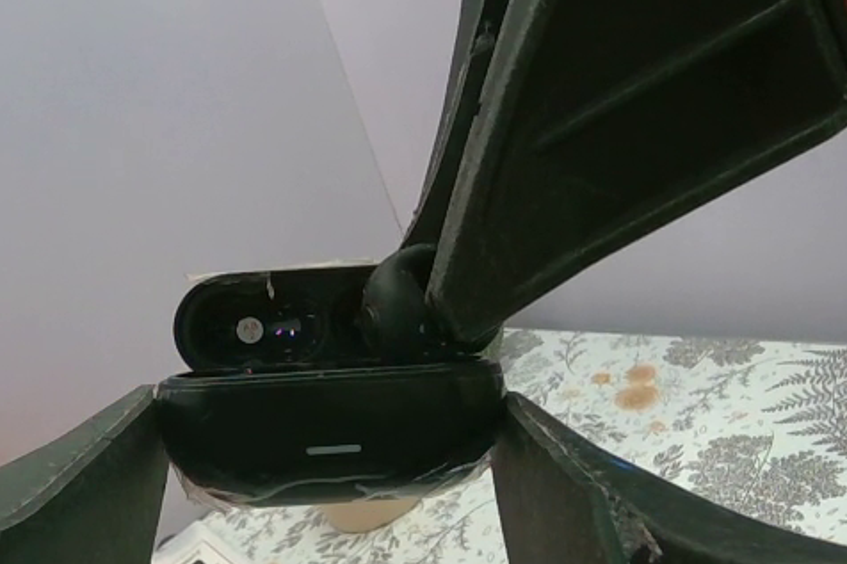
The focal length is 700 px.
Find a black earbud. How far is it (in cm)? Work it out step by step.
Pixel: (394, 296)
Edges: (363, 300), (424, 300)
Span in the image = 424 - 363 = 61 px
Actual span ≈ 1.3 cm
Depth = focal length × actual span / span in the image = 700 × 1.3 / 61 = 14.9 cm
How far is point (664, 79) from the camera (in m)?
0.117
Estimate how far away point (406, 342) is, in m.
0.135
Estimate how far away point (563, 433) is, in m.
0.115
